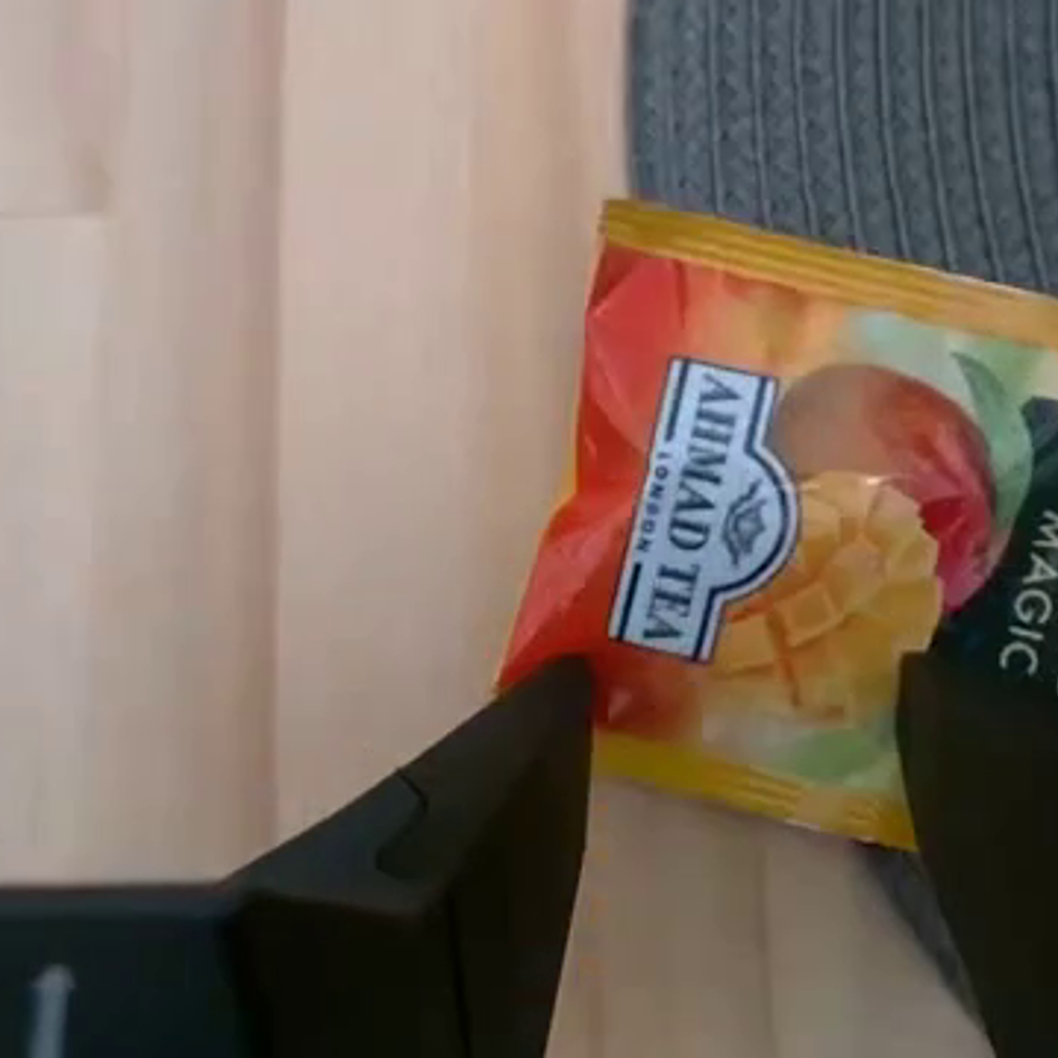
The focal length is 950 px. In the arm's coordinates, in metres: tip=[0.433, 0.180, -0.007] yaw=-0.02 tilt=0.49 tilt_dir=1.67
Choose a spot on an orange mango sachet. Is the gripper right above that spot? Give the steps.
Orange mango sachet: pixel (877, 559)
Spot straight below the gripper: (751, 703)
Offset right in the image ≈ 0.014 m
Offset up in the image ≈ 0.015 m
Image right, in the arm's axes = (cos(yaw), sin(yaw)) = (cos(-0.02), sin(-0.02)) = (1.000, -0.020)
Image up, in the arm's axes = (-sin(yaw), cos(yaw)) = (0.020, 1.000)
Move = offset right × image right + offset up × image up = 0.014 × (1.000, -0.020) + 0.015 × (0.020, 1.000) = (0.014, 0.015) m
Goal = tip + move = (0.433, 0.180) + (0.014, 0.015) = (0.447, 0.195) m
Length of the move = √(0.014² + 0.015²) = 0.021 m
Lined up (within 0.02 m)? 0.021 ≥ 0.02, so no
